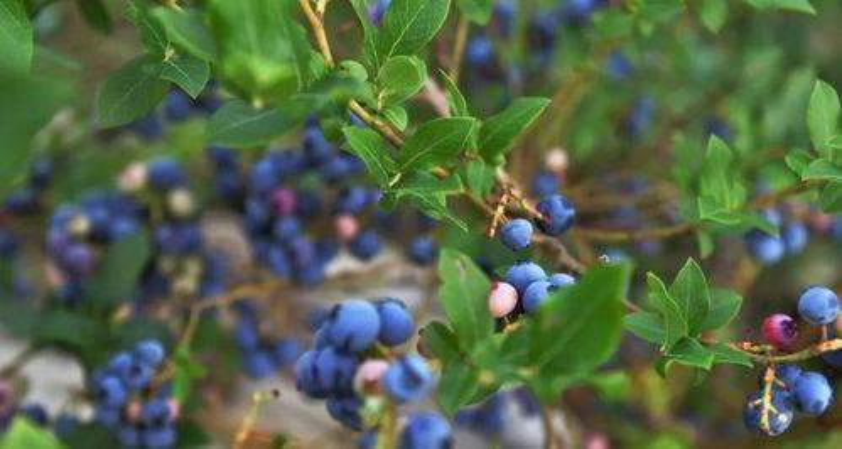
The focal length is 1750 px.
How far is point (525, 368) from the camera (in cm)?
42.1
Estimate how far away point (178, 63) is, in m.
0.48
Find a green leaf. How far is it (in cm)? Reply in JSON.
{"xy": [577, 319], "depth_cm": 40.7}
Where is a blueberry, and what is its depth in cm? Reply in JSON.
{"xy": [353, 326], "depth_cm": 44.8}
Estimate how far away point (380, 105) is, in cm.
48.1
